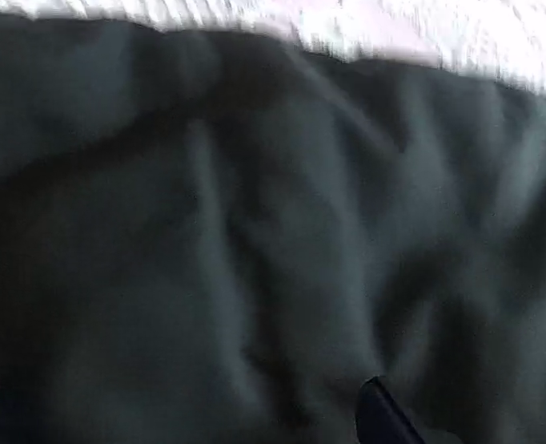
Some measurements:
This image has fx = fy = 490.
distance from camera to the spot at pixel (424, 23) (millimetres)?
292mm
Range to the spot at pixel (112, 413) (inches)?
4.3in
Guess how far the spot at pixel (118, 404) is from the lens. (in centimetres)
11.0cm
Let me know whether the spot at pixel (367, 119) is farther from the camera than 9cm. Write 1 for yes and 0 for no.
1
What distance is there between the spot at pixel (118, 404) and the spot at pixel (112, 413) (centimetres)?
0.3cm
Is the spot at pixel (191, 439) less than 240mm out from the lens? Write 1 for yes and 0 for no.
1
